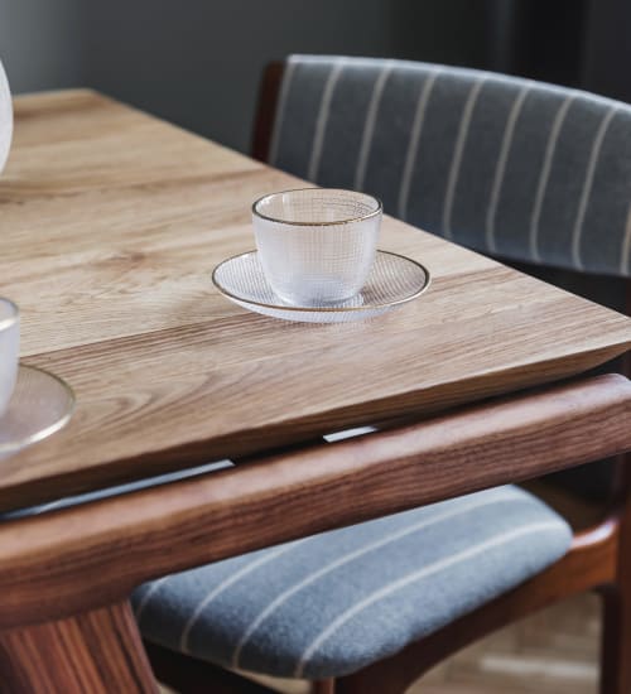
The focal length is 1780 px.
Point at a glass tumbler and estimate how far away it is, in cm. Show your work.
Position in the image: (317, 242)
Edges: (259, 254), (377, 231)
Apparent size = sqrt((377 - 259)**2 + (254 - 231)**2) = 120 px
True size ~ 8.7 cm
Depth = focal length * true size / apparent size = 1780 * 8.7 / 120 = 129.0 cm
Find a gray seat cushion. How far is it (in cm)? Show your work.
Position in the image: (352, 586)
Edges: (148, 639), (568, 529)
Apparent size = sqrt((568 - 148)**2 + (639 - 529)**2) = 434 px
True size ~ 36.9 cm
Depth = focal length * true size / apparent size = 1780 * 36.9 / 434 = 151.3 cm
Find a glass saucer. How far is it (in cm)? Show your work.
Position in the image: (366, 304)
Edges: (220, 289), (427, 287)
Apparent size = sqrt((427 - 220)**2 + (289 - 287)**2) = 207 px
True size ~ 15.4 cm
Depth = focal length * true size / apparent size = 1780 * 15.4 / 207 = 132.4 cm
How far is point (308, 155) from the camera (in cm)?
199.3
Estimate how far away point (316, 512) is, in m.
1.14
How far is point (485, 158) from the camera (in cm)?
180.4
